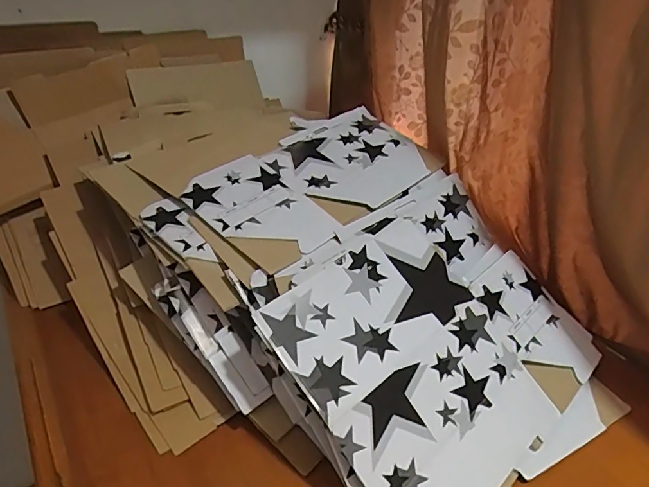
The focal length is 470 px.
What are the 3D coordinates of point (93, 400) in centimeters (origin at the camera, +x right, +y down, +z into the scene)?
(-31.1, 21.1, 62.7)

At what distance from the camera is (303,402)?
0.548m

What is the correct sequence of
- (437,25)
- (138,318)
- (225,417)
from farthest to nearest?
(437,25) > (138,318) > (225,417)

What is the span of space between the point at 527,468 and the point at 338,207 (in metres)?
0.403

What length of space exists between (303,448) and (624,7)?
2.080 ft

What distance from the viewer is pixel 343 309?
55.3 cm

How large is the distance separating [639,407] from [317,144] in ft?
1.978

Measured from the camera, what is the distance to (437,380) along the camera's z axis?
0.554 m

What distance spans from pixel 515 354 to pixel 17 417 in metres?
1.090

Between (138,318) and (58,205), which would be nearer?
(138,318)

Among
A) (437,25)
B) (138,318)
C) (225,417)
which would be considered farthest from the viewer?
(437,25)

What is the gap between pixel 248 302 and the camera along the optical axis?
55.4 centimetres

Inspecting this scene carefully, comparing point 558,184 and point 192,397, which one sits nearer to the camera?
point 192,397

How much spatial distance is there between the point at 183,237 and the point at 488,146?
524 millimetres

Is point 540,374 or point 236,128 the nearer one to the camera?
point 540,374

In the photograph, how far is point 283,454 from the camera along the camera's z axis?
0.563 m

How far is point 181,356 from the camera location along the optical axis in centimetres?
63.3

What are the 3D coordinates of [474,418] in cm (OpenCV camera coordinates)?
(17.8, 20.8, 55.4)

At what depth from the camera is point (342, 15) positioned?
100.1 cm

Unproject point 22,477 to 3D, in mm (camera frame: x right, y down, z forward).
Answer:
(-747, 578, 1155)

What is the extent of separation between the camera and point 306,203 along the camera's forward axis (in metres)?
0.657

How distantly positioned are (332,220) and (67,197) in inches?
17.71

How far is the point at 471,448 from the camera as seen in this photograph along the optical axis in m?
0.535
